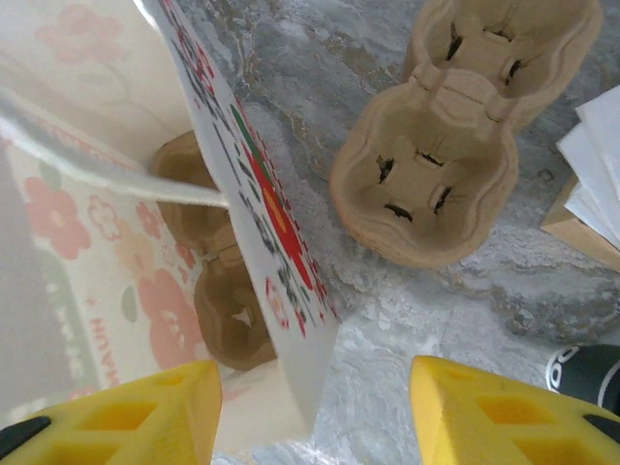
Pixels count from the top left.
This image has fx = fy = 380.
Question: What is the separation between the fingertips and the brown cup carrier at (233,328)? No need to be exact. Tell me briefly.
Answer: 263 mm from the fingertips.

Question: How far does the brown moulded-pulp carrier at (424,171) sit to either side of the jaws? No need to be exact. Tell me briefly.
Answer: I'd say 83 mm to the right.

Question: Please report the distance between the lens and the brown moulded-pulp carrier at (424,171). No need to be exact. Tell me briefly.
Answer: I'd estimate 277 mm.

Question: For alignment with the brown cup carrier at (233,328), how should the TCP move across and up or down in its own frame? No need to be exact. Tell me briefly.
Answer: Shift 70 mm to the left and 152 mm down.

